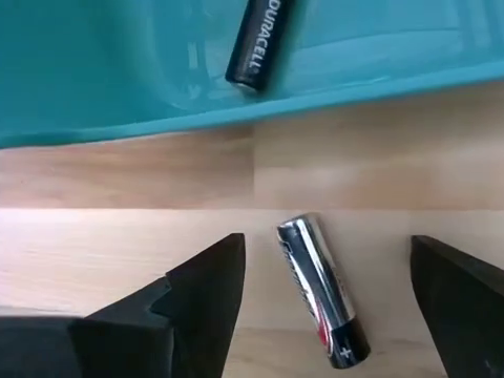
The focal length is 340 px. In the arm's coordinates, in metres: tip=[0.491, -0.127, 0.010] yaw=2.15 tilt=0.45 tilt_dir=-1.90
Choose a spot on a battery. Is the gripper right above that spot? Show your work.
Battery: pixel (300, 235)
Spot straight below the gripper: (327, 247)
Gap right in the picture ≈ -0.008 m
Gap up in the picture ≈ 0.004 m
Picture right, in the arm's axes = (cos(yaw), sin(yaw)) = (cos(2.15), sin(2.15)) = (-0.547, 0.837)
Picture up, in the arm's axes = (-sin(yaw), cos(yaw)) = (-0.837, -0.547)
Move = gap right · picture right + gap up · picture up = -0.008 · (-0.547, 0.837) + 0.004 · (-0.837, -0.547) = (0.001, -0.009) m
Target = tip + move = (0.491, -0.127) + (0.001, -0.009) = (0.492, -0.136) m
Distance to move = √(0.001² + (-0.009)²) = 0.009 m
Lined up (within 0.02 m)? 0.009 < 0.02, so yes
